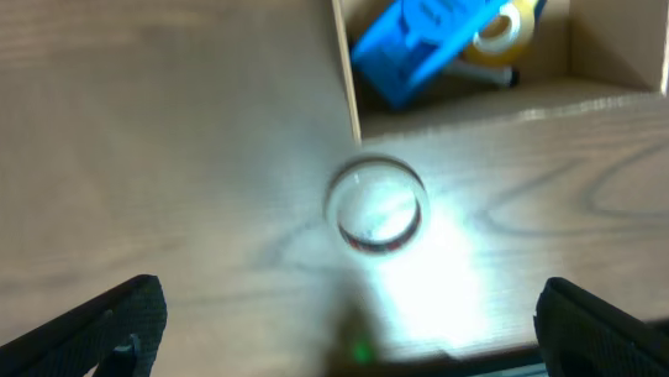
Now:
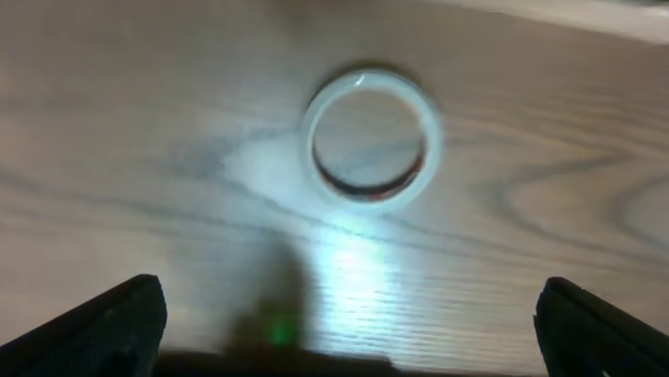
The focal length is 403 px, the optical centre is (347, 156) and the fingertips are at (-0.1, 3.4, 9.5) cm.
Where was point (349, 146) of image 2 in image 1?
[366, 217]
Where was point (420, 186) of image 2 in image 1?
[424, 230]
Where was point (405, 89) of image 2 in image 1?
[390, 171]
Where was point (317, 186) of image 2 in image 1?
[351, 251]
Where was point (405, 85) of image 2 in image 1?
[389, 168]
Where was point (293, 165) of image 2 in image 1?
[330, 241]
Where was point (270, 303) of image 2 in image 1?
[347, 335]
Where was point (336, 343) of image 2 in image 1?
[404, 350]
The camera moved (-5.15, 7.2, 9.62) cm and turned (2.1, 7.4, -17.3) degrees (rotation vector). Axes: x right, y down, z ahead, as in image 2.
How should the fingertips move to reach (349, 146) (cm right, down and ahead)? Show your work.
Match in image 1: (366, 217)
Lens distortion: small
With the camera's turn undone = (366, 217) rotated by (-2.1, -7.4, 17.3) degrees = (293, 227)
Shift in y = 227 - 146 = 81 px
Pixels from centre = 227 - 156 = 71 px
Depth = (focal length · move down - pixels from centre · move ahead) / shift = (403 · 7.2 - 71 · 9.62) / 81 = (2901.6 - 683.02) / 81 = 2218.58 / 81 = 27.4 cm
Right of the camera = (x - centre x) · depth / focal length = (349 - 347) · 27.4 / 403 = 0.1 cm
Down from the camera = (y - centre y) · depth / focal length = (146 - 156) · 27.4 / 403 = -0.7 cm
Offset = (right, down, depth) - fingertips = (0.1, -0.7, 27.4) - (-0.1, 3.4, 9.5) = (0.2, -4.1, 17.9) cm
Between the fingers? no
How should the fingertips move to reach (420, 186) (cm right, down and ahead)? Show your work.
Match in image 1: (424, 230)
Lens distortion: small
With the camera's turn undone = (424, 230) rotated by (-2.1, -7.4, 17.3) degrees = (345, 256)
Shift in x = 345 - 420 = -75 px
Pixels from centre = 345 - 347 = -2 px
Depth = (focal length · move right - pixels from centre · move ahead) / shift = (403 · (-5.15) - (-2) · 9.62) / (-75) = (-2075.45 - (-19.24)) / (-75) = -2056.21 / (-75) = 27.4 cm
Right of the camera = (x - centre x) · depth / focal length = (420 - 347) · 27.4 / 403 = 5.0 cm
Down from the camera = (y - centre y) · depth / focal length = (186 - 156) · 27.4 / 403 = 2.0 cm
Offset = (right, down, depth) - fingertips = (5.0, 2.0, 27.4) - (-0.1, 3.4, 9.5) = (5.1, -1.4, 17.9) cm
Between the fingers? no
